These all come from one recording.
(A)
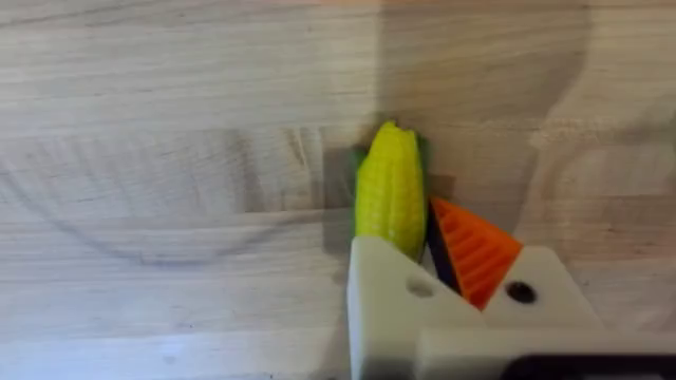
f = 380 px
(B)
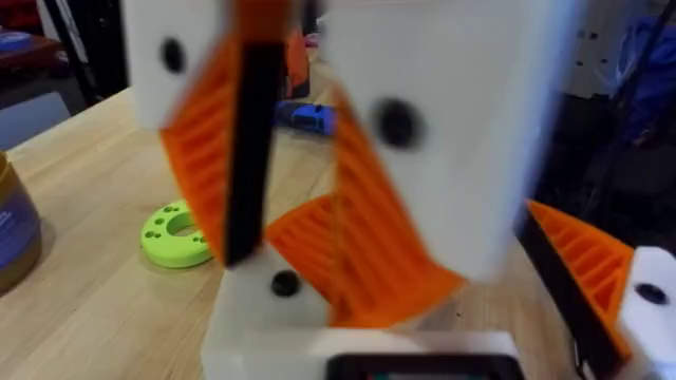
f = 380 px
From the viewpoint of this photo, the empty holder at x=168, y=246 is 0.370 meters away.
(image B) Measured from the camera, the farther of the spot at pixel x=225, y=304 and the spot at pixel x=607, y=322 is the spot at pixel x=607, y=322.
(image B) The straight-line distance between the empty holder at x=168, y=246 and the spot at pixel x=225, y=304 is 0.277 meters.
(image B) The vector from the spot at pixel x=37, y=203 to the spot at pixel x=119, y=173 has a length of 0.094 meters.
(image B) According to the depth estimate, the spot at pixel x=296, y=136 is 0.580 meters from the camera.
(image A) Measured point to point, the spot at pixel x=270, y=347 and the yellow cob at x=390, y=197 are 0.143 meters apart.
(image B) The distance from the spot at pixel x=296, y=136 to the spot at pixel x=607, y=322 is 0.472 meters.
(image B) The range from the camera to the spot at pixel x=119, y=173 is 0.504 meters.
